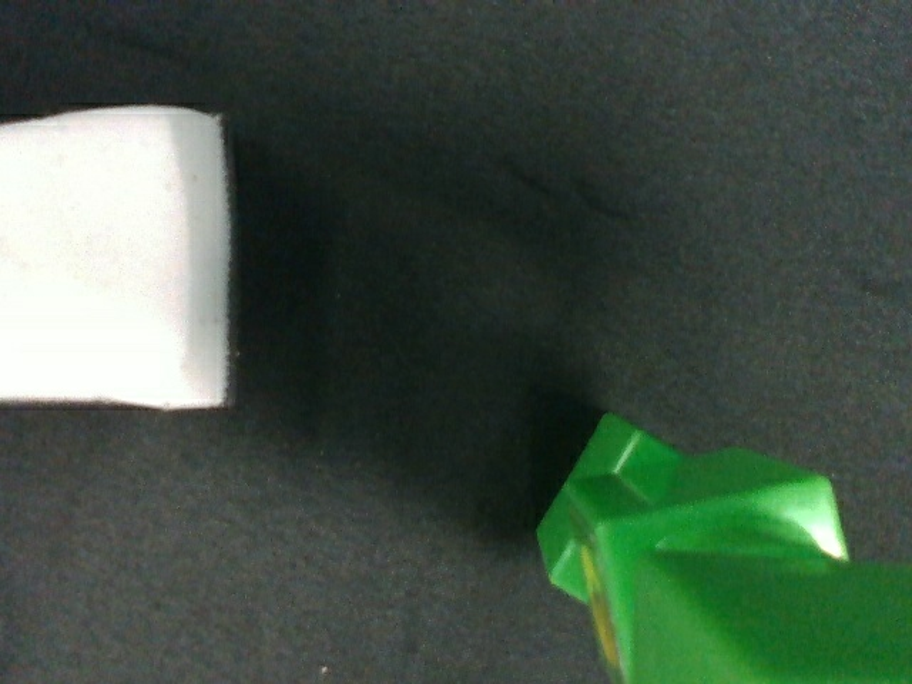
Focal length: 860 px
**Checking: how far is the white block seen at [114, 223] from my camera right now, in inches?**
6.3 inches

